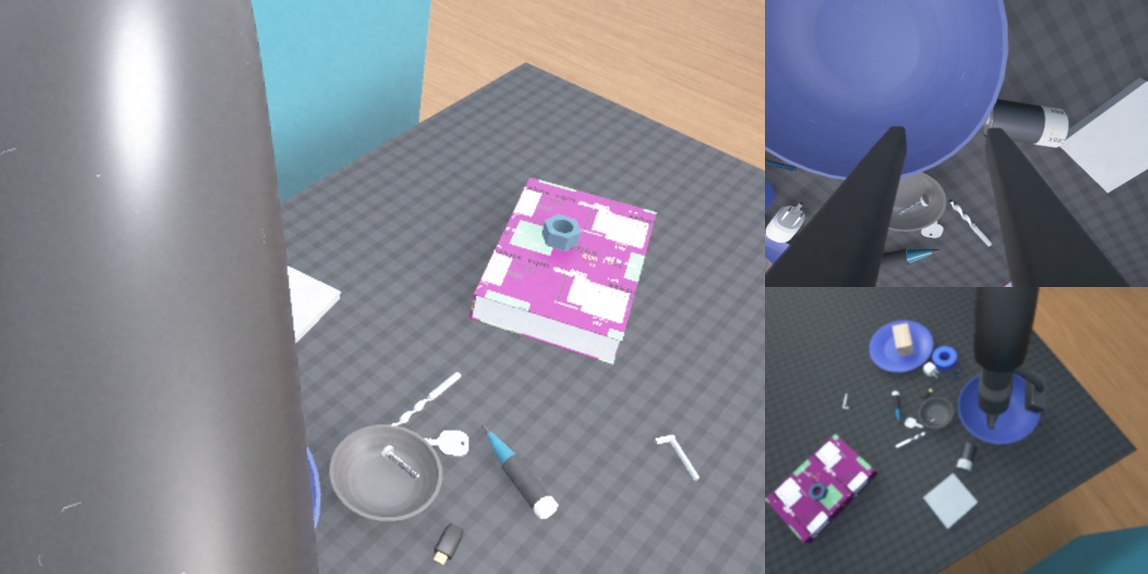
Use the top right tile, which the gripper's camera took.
Is the battery still farther away than 6 centimeters along the line the tool tip is pointing?
(A) Yes (B) No
-> A
Is the arm lined up on the battery, give or take 4 centimeters?
(A) No (B) Yes
-> A
